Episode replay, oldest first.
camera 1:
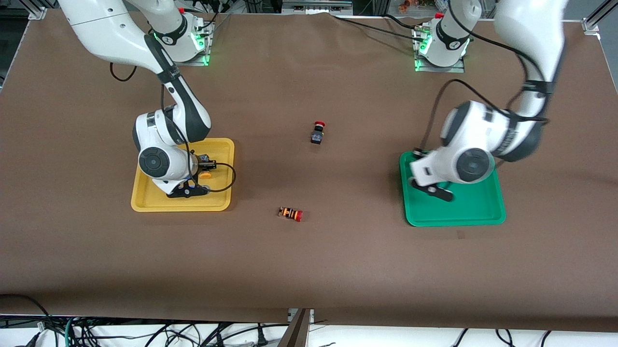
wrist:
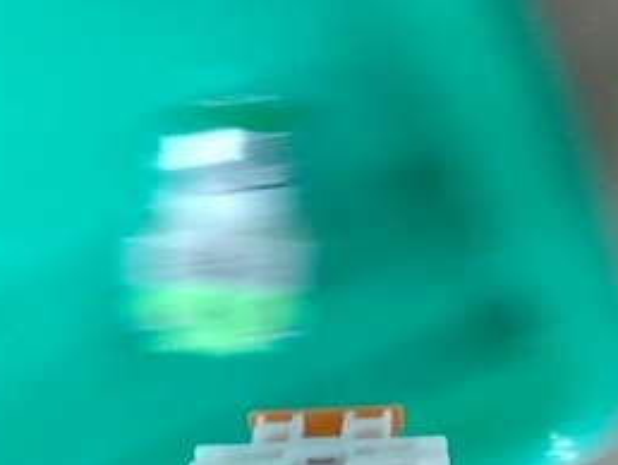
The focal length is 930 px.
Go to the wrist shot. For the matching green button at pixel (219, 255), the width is 52 mm.
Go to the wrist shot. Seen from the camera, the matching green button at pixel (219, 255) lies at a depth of 266 mm.
